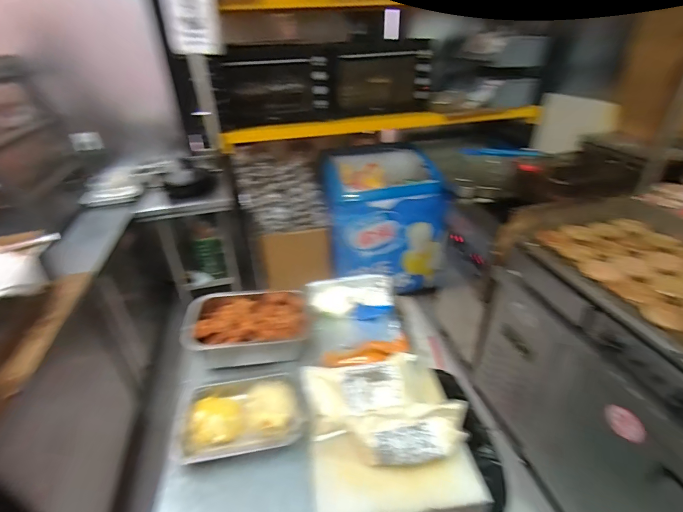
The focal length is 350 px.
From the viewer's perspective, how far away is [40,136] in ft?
4.92

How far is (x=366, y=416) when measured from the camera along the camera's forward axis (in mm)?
692

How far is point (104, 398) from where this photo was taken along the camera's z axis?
4.507ft

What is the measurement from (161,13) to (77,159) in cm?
84.5

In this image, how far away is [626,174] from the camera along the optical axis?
3.981ft

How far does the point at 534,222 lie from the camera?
1142 mm

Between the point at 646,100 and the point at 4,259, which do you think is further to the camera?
the point at 646,100

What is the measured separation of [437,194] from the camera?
1.75m

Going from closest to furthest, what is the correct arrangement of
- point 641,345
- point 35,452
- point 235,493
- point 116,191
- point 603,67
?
point 235,493 → point 641,345 → point 35,452 → point 603,67 → point 116,191

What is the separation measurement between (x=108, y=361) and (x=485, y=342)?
1.53 m

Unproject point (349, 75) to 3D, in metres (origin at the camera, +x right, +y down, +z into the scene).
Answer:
(0.037, -0.813, 1.593)

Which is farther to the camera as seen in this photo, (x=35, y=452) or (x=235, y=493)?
(x=35, y=452)

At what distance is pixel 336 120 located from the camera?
1.74 meters

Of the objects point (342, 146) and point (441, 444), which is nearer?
point (441, 444)

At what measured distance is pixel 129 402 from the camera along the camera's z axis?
141.7cm

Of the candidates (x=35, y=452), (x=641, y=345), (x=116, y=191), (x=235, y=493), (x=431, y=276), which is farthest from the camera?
(x=431, y=276)

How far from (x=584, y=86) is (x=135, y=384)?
90.63 inches

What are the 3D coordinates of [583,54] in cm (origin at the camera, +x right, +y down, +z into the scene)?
(102.7, -85.5, 151.8)

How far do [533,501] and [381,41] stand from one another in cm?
210.1

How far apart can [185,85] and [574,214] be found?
1.83m

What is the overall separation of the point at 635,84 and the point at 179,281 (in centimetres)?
219.3

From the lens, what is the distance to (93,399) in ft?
4.44

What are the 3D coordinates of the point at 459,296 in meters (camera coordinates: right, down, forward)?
(0.535, 0.183, 1.604)
